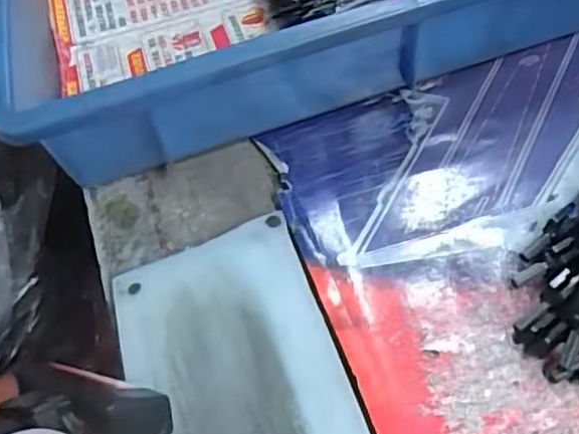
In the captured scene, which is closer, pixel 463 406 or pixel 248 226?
pixel 463 406

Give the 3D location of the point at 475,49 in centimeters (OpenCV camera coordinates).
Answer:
(11.6, -10.3, 37.2)

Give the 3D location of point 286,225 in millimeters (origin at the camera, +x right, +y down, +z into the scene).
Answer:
(-1, 4, 338)

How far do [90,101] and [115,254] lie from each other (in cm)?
8.9

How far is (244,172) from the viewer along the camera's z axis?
370 mm

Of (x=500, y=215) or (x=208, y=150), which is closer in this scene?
(x=500, y=215)

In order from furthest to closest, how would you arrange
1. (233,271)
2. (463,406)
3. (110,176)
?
(110,176) → (233,271) → (463,406)

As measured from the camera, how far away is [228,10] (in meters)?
0.436

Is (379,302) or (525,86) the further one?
(525,86)

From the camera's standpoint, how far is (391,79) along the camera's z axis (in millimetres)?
371

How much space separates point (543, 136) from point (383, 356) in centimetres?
16.4

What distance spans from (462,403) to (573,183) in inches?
5.41

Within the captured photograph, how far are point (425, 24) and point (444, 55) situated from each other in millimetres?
45

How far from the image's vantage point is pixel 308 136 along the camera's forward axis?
1.230 feet

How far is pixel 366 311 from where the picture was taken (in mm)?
311

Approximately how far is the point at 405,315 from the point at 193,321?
0.101 metres

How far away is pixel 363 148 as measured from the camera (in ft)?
1.204

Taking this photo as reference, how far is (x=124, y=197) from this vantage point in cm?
36.8

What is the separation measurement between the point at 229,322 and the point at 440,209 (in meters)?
0.127

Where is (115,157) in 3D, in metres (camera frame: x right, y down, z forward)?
(-0.094, -0.033, 0.346)

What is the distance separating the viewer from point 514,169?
349 mm

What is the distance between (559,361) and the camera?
0.939ft

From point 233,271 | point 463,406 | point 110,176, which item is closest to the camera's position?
point 463,406
